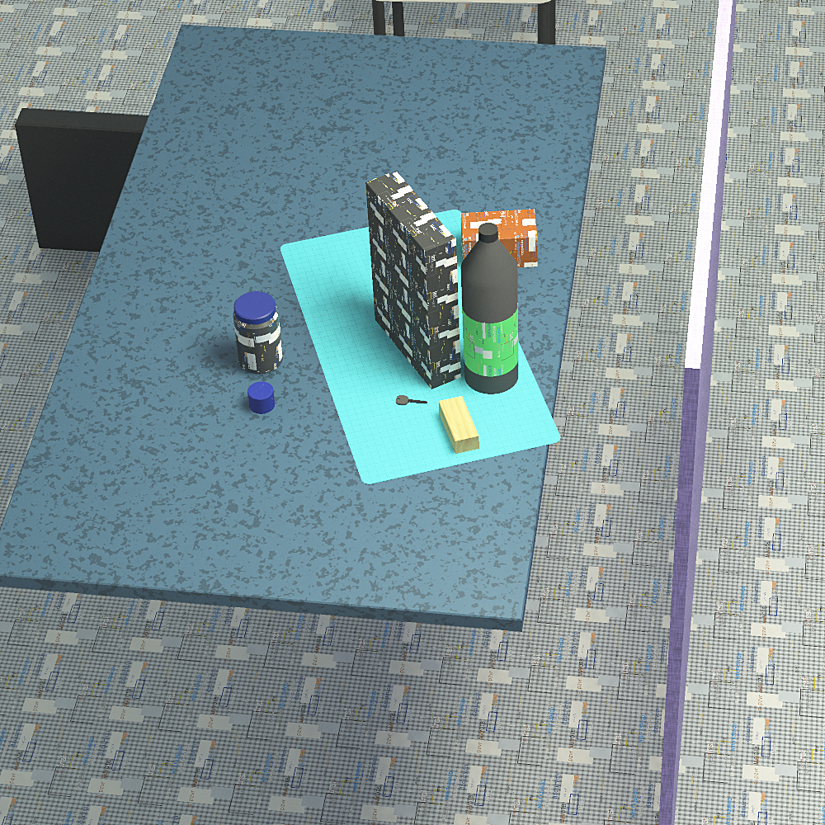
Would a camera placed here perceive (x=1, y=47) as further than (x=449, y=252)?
Yes

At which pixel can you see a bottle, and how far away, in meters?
(490, 314), 3.701 meters

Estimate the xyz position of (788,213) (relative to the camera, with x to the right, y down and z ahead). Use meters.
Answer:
(0.873, -0.463, 5.529)

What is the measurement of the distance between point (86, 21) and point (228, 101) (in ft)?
6.25

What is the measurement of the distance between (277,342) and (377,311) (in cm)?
18.8

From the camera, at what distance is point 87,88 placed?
5975mm

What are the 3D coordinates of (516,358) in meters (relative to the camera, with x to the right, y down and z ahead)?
(0.165, -0.086, 3.801)

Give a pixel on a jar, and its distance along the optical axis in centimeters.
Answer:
(257, 332), 380.7 centimeters

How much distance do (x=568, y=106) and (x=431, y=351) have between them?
77.4cm

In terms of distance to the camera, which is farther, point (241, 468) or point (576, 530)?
point (576, 530)

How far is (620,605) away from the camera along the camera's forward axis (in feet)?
15.45

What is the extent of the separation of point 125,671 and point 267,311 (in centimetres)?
112.1

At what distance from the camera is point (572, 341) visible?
525.3 cm

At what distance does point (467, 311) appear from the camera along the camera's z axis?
12.209 feet

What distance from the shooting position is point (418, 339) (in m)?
3.80

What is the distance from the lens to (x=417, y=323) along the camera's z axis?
377.7 cm

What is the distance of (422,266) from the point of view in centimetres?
366.1

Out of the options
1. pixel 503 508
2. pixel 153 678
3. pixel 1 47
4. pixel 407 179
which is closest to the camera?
pixel 503 508

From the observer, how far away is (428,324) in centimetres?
373.5
